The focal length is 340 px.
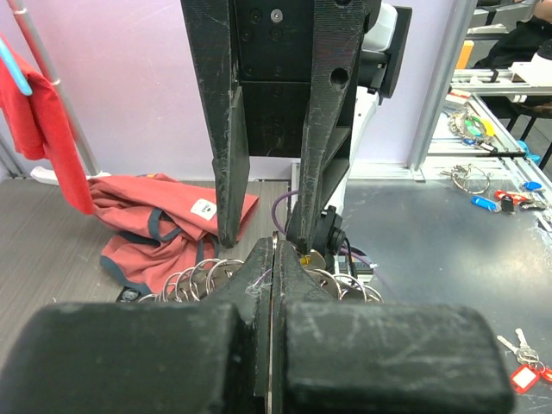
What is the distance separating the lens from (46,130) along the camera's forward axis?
1.525 ft

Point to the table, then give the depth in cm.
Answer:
(52,250), 65.3 cm

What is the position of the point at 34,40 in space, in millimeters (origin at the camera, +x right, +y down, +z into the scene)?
(-405, -282, 558)

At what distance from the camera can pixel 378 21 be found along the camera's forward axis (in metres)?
0.405

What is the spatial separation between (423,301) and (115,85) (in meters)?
0.730

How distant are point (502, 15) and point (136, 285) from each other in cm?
168.5

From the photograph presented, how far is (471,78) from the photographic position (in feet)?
3.662

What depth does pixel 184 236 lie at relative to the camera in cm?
63.1

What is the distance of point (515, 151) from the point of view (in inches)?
33.10

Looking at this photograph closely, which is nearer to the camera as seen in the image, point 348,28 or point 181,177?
point 348,28

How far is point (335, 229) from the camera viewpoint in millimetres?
502

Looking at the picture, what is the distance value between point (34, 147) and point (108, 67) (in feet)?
0.910

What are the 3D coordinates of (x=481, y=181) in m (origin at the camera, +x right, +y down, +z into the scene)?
(0.472, -0.062, 0.769)

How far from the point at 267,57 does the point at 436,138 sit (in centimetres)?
86.0

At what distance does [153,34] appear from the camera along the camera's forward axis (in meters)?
0.637

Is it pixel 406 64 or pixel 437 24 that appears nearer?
pixel 437 24

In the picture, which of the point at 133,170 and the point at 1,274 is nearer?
the point at 1,274

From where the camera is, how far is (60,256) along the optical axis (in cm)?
64.2
